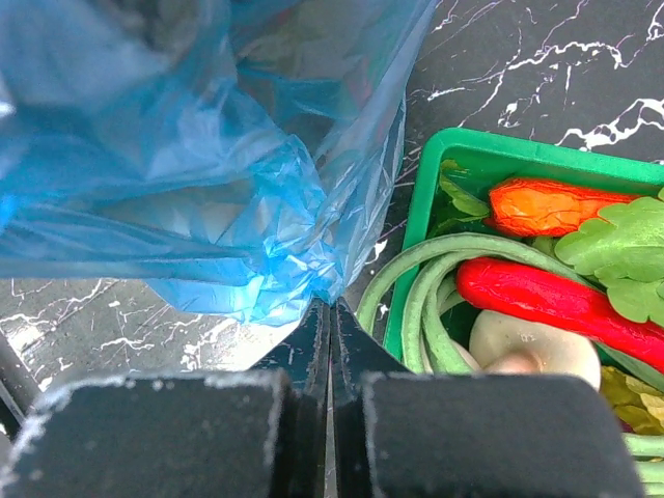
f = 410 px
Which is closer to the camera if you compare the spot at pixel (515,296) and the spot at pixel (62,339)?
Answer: spot at pixel (515,296)
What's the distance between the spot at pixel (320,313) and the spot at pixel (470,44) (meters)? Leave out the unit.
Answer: 0.263
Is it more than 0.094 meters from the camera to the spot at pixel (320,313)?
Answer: Yes
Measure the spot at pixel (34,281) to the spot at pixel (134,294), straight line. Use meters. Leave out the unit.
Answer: 0.083
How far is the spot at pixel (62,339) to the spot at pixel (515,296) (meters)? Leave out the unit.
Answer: 0.334
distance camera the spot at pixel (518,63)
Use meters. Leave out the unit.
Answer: 0.292
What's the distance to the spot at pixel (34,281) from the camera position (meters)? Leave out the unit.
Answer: 0.318
